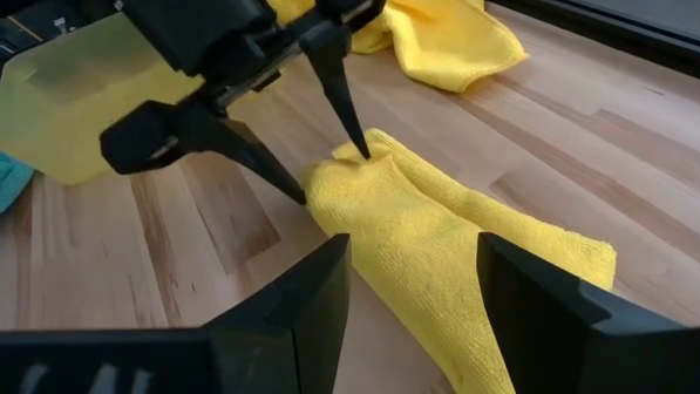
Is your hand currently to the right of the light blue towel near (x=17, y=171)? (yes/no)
Yes.
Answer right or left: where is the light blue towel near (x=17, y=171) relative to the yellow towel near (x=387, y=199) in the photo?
left
